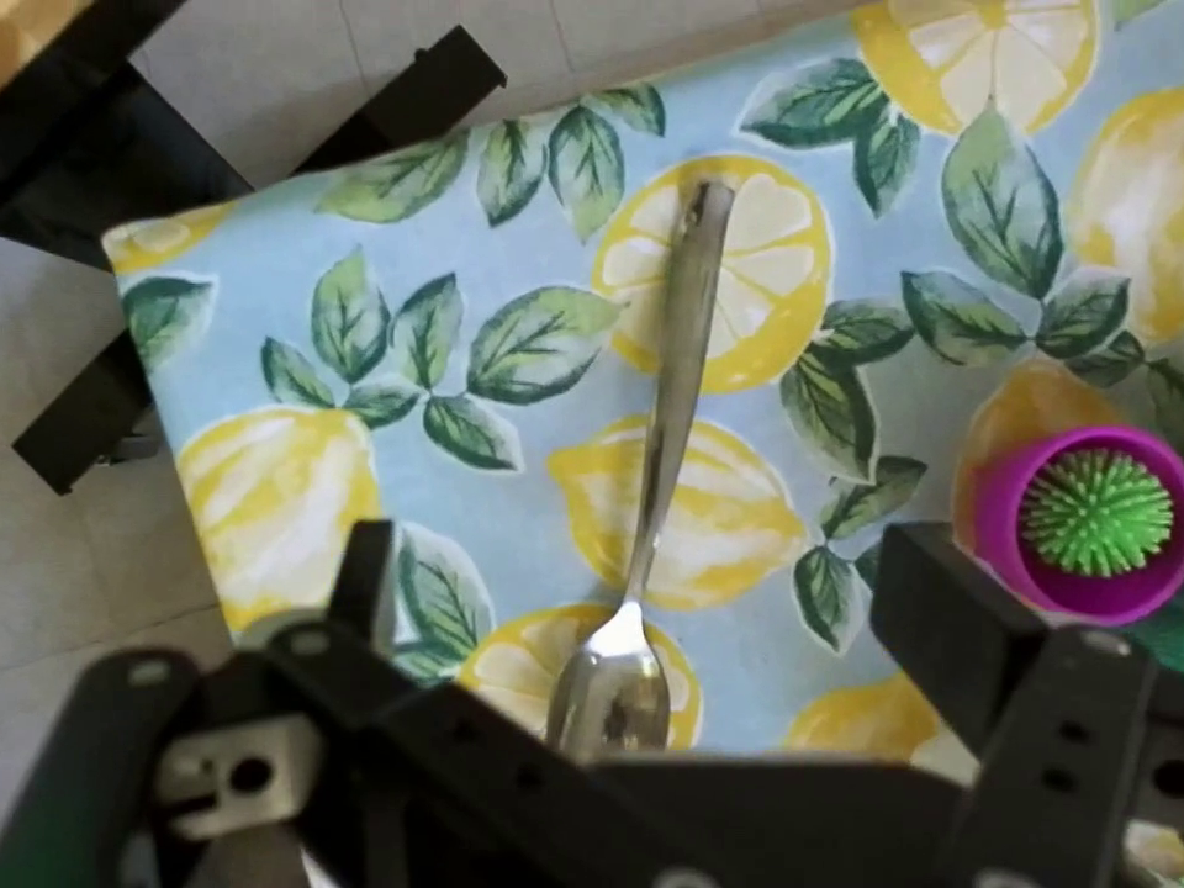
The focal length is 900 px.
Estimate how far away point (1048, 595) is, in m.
0.274
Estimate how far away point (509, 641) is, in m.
0.300
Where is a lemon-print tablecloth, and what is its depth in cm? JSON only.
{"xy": [492, 492], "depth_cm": 29.5}
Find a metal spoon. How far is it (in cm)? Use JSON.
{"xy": [671, 421], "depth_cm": 29.0}
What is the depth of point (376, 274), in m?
0.289
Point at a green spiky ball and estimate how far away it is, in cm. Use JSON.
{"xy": [1097, 512], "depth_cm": 26.9}
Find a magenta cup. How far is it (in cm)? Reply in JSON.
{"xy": [1004, 529], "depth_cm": 26.8}
